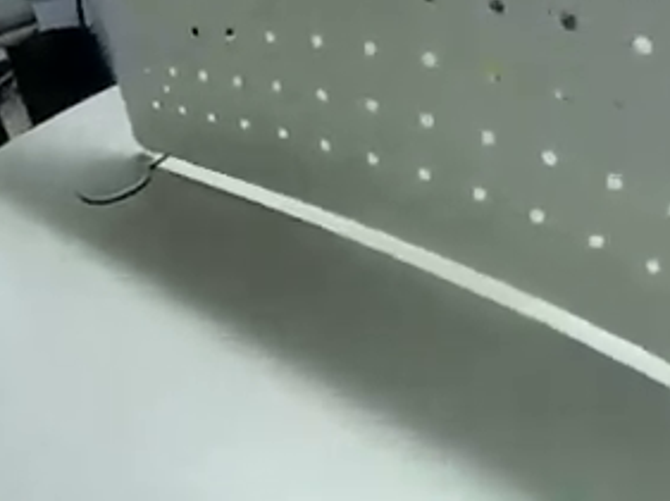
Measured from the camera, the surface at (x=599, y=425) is 17cm away.
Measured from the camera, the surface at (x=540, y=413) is 18cm away.
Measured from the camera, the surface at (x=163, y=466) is 16cm away.
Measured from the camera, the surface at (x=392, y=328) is 22cm away.
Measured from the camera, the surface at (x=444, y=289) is 23cm away.
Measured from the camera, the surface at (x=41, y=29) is 226cm away.
